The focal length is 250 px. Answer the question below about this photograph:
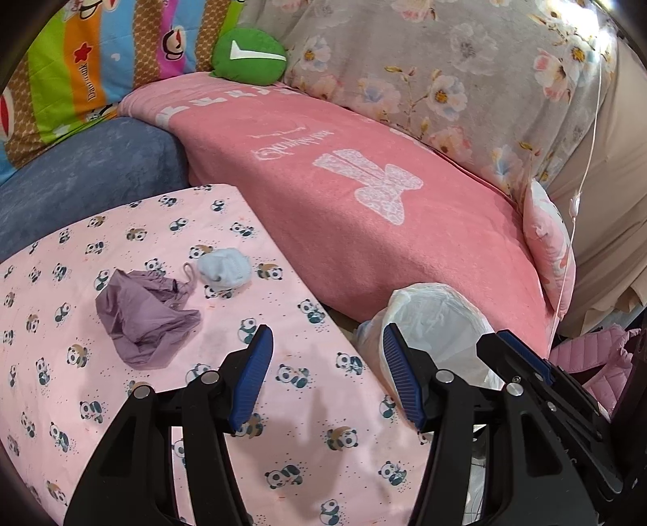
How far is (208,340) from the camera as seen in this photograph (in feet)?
0.774

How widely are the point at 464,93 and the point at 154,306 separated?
99.5cm

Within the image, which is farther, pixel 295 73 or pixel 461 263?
pixel 295 73

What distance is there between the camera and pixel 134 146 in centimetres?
42.6

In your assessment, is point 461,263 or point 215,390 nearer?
point 215,390

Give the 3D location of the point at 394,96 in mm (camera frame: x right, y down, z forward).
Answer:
(244, -637, 759)

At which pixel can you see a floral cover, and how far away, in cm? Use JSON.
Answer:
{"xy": [445, 73], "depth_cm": 60.2}

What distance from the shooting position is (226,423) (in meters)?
0.062

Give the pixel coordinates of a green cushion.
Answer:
(249, 57)

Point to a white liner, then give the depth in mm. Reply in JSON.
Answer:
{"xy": [437, 320], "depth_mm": 424}

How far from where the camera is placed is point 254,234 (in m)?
0.354

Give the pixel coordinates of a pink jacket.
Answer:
(585, 349)

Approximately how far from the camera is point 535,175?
642 mm

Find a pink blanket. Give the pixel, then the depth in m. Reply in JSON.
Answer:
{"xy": [364, 194], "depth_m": 0.434}

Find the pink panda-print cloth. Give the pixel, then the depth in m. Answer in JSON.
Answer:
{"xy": [307, 409], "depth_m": 0.224}

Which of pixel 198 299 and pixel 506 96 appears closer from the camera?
pixel 198 299

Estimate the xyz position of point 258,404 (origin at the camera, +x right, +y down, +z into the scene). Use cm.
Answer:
(-7.0, 13.8, 21.2)

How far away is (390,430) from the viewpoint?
230 mm

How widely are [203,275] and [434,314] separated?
0.380 meters

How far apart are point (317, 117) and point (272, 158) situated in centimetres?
36.0

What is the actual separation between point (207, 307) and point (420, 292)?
0.996ft

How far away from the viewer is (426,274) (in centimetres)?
39.4

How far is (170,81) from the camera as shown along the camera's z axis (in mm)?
579
